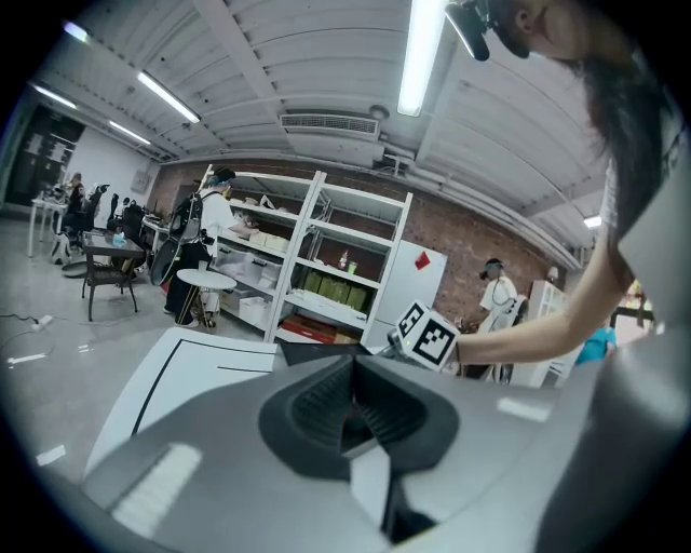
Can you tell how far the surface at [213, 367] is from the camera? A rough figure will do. about 26 cm
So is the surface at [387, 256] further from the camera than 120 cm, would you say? yes
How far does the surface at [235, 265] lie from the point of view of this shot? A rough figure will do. about 170 cm
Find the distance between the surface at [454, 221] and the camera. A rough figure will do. about 209 cm
